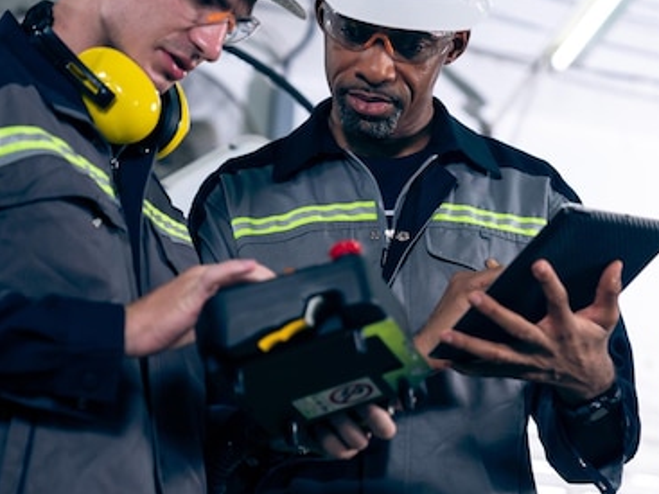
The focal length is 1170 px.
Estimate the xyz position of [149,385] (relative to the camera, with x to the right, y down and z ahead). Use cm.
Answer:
(-22, 17, 146)

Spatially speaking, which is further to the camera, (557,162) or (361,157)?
(557,162)

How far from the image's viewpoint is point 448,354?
1.61 m

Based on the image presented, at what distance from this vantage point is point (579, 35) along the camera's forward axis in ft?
11.2

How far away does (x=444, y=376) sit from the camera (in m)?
1.85

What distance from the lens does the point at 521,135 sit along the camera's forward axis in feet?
11.8

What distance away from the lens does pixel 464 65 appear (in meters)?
3.65

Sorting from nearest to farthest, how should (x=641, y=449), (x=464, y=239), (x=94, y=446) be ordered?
(x=94, y=446) → (x=464, y=239) → (x=641, y=449)

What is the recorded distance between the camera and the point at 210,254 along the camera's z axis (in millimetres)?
1928

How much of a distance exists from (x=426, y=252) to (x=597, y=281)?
355mm

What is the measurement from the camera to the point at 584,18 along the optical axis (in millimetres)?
3314

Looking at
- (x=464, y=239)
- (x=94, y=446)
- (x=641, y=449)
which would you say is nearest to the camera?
(x=94, y=446)

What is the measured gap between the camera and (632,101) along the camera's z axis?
376 centimetres

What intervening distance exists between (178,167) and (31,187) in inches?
74.9

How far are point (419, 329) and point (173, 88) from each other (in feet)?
1.69

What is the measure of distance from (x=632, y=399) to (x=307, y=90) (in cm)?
181

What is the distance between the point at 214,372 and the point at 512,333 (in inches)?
18.4

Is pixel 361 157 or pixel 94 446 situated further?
pixel 361 157

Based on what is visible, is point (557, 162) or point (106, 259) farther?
point (557, 162)

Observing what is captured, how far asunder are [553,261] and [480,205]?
46 centimetres

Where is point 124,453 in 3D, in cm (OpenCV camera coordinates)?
(-23, 24, 136)

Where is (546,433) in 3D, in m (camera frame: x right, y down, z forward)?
(0.35, 0.30, 1.88)

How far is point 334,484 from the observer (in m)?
1.80
